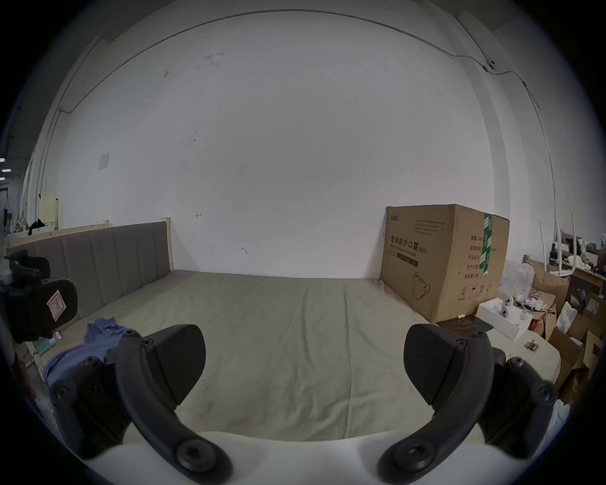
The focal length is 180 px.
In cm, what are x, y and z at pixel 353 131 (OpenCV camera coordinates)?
(33.2, -73.6, 100.7)

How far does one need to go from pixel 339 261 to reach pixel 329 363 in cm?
77.5

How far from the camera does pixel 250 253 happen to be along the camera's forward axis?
112.6 cm

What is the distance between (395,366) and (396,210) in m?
0.871

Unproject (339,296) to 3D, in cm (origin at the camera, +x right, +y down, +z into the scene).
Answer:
(18.7, 27.5, 87.5)

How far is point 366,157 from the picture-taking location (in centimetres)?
104.0

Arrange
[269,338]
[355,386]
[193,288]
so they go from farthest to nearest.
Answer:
[193,288] > [269,338] > [355,386]

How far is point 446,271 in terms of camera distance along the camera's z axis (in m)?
0.553

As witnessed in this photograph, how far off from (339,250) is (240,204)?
0.704 metres

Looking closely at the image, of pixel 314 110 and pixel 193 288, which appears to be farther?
pixel 314 110

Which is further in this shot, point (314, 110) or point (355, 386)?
point (314, 110)

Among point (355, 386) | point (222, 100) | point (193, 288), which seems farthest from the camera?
point (222, 100)

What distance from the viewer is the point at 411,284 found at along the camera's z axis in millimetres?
786

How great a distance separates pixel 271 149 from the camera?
1.026 m

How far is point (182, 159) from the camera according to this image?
1.005m

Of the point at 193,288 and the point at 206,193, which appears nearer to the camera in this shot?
the point at 193,288

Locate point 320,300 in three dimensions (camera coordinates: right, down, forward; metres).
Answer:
(0.082, 0.275, 0.827)

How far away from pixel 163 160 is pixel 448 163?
220.7cm

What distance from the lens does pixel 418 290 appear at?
721mm

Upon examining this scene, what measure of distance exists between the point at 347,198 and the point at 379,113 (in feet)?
2.267

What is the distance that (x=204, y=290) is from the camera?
83.0 centimetres

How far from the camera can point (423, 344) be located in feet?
0.213

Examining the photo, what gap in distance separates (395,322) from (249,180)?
3.612 feet
